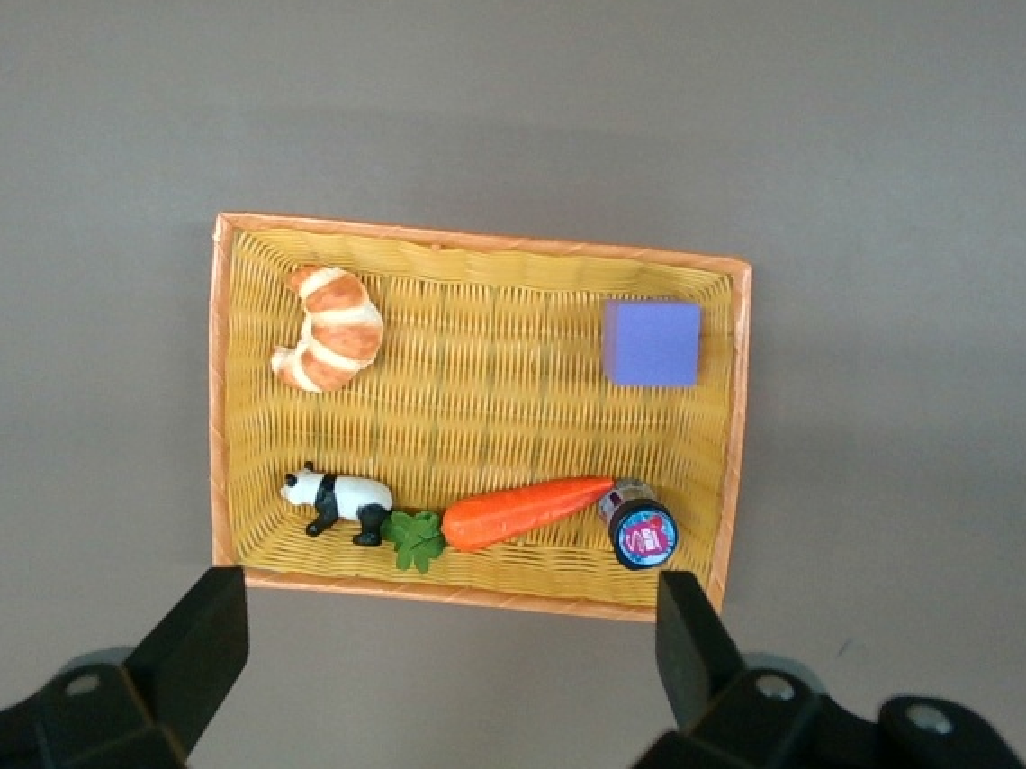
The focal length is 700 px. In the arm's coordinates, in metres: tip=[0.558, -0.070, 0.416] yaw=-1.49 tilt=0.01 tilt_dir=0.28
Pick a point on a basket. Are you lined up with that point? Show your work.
Basket: at (486, 393)
Going straight down, the gripper lands at: (484, 385)
Offset right in the image ~ 0.002 m
Offset up in the image ~ -0.006 m
Image right, in the arm's axes = (cos(yaw), sin(yaw)) = (cos(-1.49), sin(-1.49)) = (0.081, -0.997)
Image up, in the arm's axes = (-sin(yaw), cos(yaw)) = (0.997, 0.081)
Move = offset right * image right + offset up * image up = 0.002 * (0.081, -0.997) + (-0.006) * (0.997, 0.081) = (-0.006, -0.002) m
Goal = tip + move = (0.558, -0.070) + (-0.006, -0.002) = (0.552, -0.072) m
Length of the move = sqrt((-0.006)**2 + (-0.002)**2) = 0.006 m
Lined up (within 0.02 m)? 0.006 < 0.02, so yes
